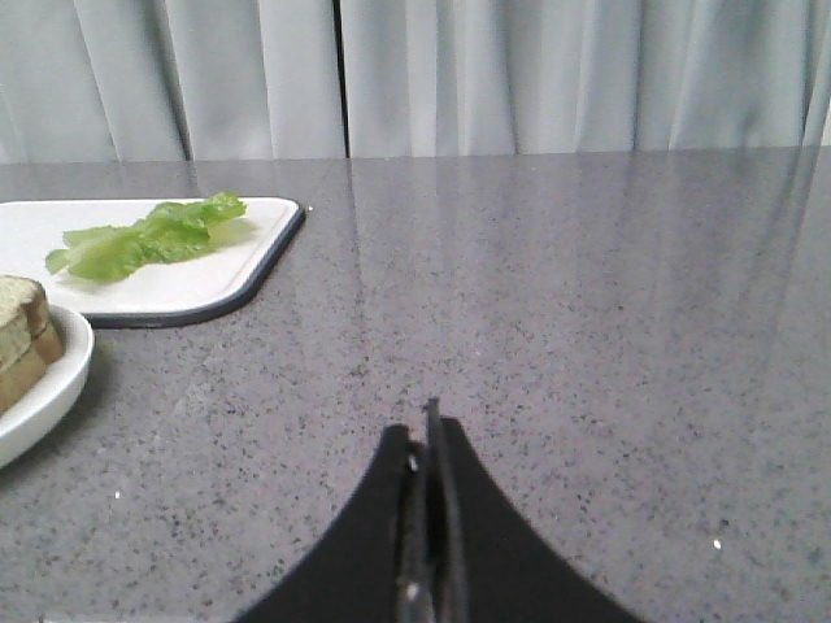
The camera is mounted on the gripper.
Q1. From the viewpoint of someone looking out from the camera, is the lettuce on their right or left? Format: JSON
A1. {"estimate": "left"}

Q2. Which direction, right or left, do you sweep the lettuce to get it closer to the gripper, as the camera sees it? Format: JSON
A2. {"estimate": "right"}

